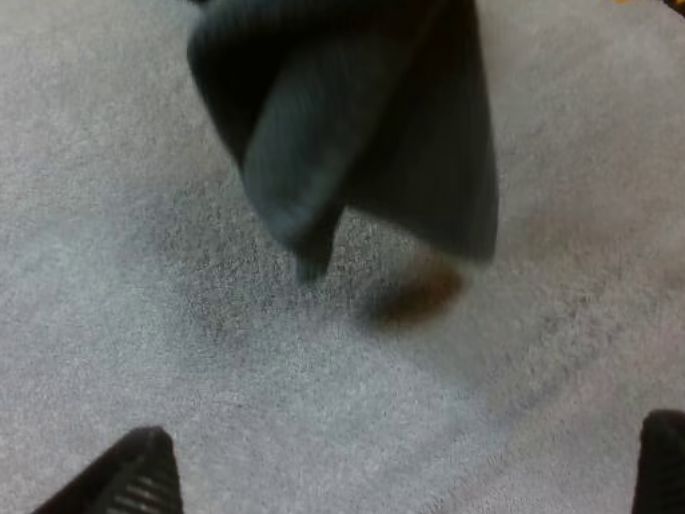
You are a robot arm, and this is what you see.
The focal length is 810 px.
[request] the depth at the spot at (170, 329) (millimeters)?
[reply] approximately 469mm
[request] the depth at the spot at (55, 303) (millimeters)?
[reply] approximately 471mm
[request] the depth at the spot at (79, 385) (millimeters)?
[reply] approximately 445mm
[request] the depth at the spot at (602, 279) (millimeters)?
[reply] approximately 516mm
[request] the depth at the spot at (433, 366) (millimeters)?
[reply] approximately 469mm
